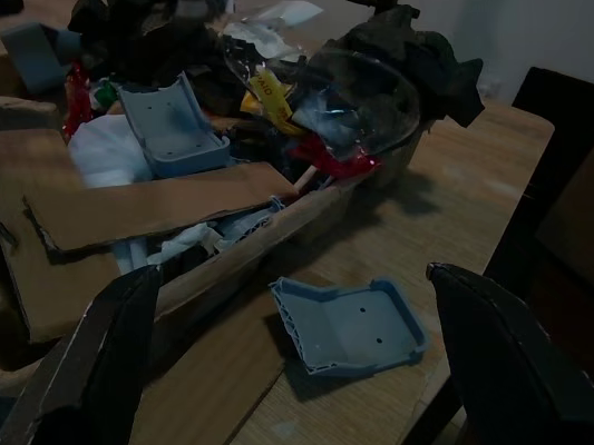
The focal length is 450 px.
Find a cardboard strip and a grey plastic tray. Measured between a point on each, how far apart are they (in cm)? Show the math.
Cardboard strip: pixel (96, 217), depth: about 18.3 cm
Grey plastic tray: pixel (349, 332), depth: about 22.7 cm
Offset in the image plane: about 12.6 cm
Depth offset = 22.7 - 18.3 = 4.4 cm
Total distance = sqrt(offset in the image plane^2 + depth offset^2) = sqrt(12.6^2 + 4.4^2) = 13.3 cm
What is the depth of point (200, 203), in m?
0.205
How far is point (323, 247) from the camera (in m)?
0.283
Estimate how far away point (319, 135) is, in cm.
26.7
